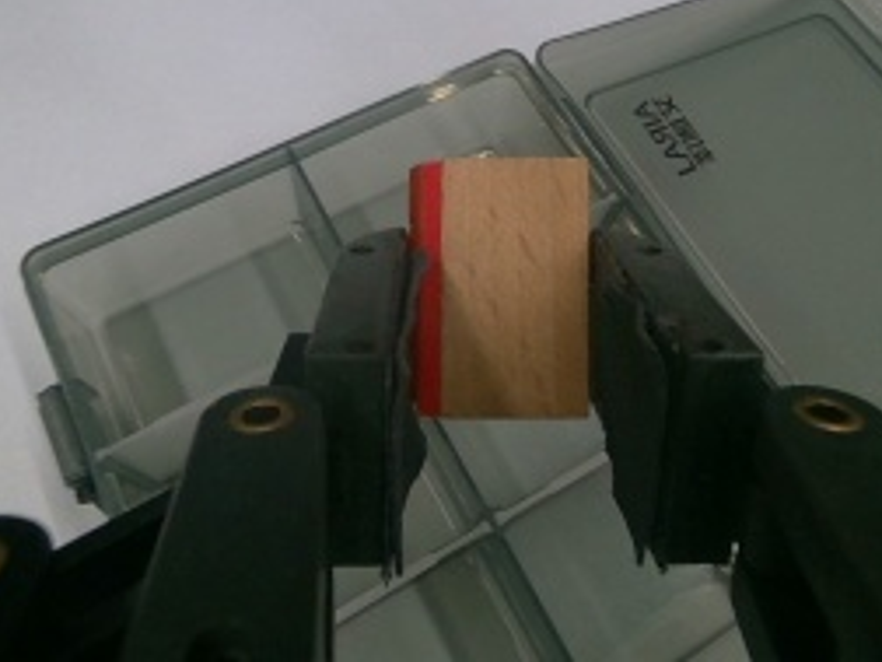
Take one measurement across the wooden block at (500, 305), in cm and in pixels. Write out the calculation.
Physical span ≈ 3.2 cm
Edges: (500, 159), (500, 418)
Span in the image = 418 - 159 = 259 px
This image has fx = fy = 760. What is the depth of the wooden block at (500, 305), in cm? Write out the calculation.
Depth = focal length × physical span / span in the image = 760 × 3.2 / 259 = 9.4 cm
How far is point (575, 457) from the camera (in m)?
0.194
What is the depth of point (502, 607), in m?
0.178
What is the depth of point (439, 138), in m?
0.212
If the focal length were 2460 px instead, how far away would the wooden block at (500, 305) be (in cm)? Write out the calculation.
Depth = focal length × physical span / span in the image = 2460 × 3.2 / 259 = 30.4 cm
